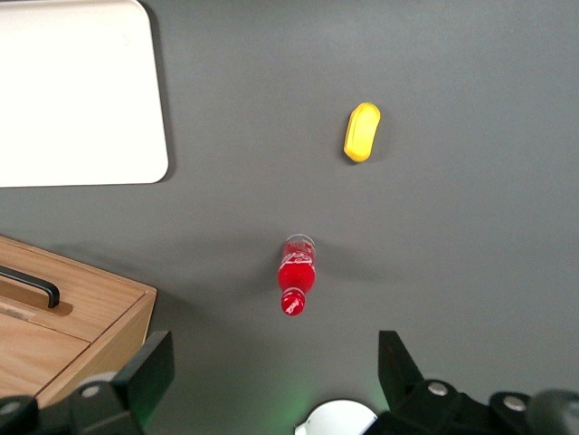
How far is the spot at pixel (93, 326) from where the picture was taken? Looks like 48 cm.
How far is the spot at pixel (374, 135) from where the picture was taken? Looks like 53 cm.
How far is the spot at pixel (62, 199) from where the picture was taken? Looks like 58 cm.
